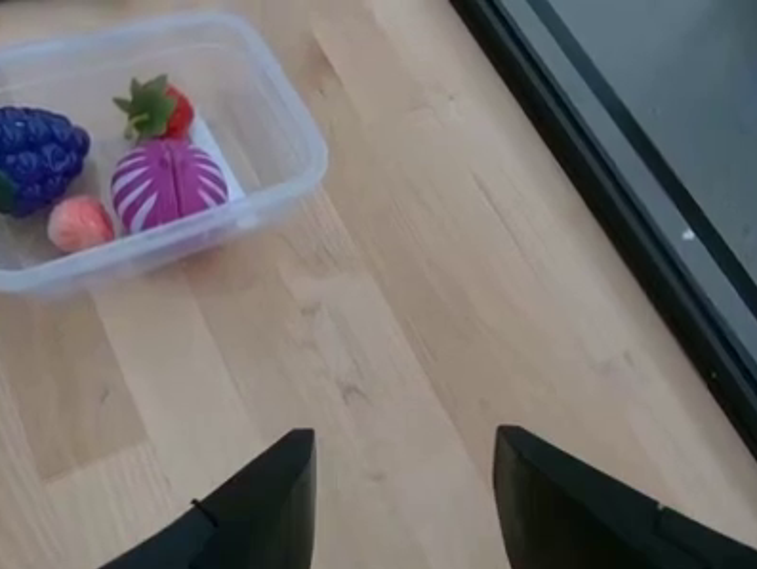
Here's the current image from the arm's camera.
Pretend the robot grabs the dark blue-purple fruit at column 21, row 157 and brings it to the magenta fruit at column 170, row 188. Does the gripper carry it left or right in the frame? Right
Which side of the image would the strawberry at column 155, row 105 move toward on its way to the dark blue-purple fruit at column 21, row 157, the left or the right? Left
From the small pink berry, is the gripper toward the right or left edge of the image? Right
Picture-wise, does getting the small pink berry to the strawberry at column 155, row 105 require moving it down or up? Up
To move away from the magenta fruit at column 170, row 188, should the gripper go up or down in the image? Down
